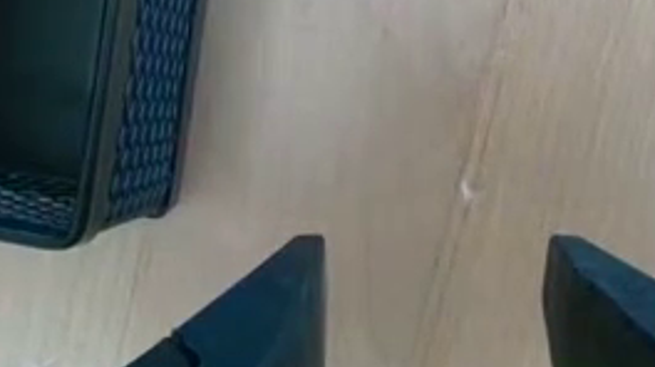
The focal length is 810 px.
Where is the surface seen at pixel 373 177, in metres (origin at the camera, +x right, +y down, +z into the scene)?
(0.007, -0.001, 0.126)

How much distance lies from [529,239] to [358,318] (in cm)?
2.9

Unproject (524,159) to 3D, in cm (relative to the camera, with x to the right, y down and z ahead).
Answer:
(3.0, -0.4, 12.4)

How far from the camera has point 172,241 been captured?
5.11 inches

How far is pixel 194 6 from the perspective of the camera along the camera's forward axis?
0.394 ft

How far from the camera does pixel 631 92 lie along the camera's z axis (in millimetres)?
121

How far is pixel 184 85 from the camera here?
12.2cm

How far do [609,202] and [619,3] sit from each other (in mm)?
30

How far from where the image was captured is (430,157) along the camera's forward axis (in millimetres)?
125

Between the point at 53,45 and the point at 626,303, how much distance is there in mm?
94

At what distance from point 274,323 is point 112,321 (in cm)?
6.2

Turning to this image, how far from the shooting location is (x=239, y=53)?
0.414 feet

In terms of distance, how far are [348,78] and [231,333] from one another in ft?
0.19

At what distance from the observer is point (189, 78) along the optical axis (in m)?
0.12

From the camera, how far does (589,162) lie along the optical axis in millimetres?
123

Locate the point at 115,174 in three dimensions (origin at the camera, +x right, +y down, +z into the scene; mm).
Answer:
(-26, -1, 101)

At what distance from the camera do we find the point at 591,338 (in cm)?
7.9

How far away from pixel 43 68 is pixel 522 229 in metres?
0.08
